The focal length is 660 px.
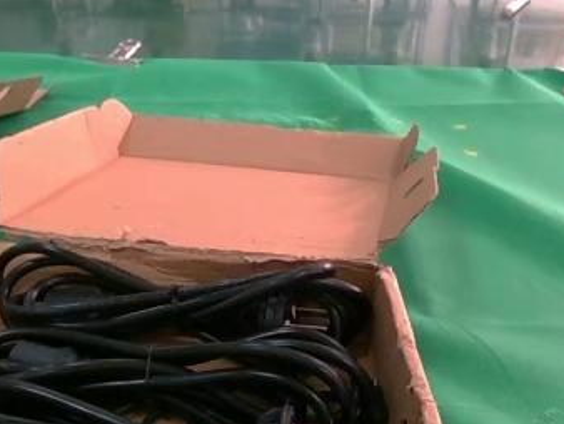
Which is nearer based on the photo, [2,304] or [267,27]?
[2,304]

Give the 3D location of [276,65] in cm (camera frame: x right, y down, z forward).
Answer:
(-0.7, -16.0, 72.5)

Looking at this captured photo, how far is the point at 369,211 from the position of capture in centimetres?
45.5

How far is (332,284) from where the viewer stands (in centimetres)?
32.6

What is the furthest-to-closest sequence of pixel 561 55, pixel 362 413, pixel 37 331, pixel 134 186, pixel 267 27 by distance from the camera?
pixel 267 27, pixel 561 55, pixel 134 186, pixel 37 331, pixel 362 413

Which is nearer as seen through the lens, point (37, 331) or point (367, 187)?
point (37, 331)

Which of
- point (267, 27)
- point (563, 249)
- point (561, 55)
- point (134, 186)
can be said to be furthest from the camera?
point (267, 27)

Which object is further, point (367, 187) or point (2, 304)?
point (367, 187)

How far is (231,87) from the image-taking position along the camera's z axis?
673 millimetres

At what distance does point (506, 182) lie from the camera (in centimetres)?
50.1

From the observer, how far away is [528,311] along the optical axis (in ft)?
1.233

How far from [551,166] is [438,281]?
19.5cm

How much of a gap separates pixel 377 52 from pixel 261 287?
2.897m

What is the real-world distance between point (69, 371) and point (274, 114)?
0.371m

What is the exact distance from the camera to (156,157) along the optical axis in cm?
53.7

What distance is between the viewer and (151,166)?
1.716ft

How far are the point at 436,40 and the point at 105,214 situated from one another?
3014mm

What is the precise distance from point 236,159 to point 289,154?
43 millimetres

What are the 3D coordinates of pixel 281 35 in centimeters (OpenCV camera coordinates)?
(-0.5, -87.5, 327.9)

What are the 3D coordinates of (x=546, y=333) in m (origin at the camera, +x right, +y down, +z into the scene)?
(0.145, 0.066, 0.359)

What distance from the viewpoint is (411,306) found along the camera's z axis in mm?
380

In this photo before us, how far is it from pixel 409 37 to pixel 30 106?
2881mm

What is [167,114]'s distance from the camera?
61.3cm
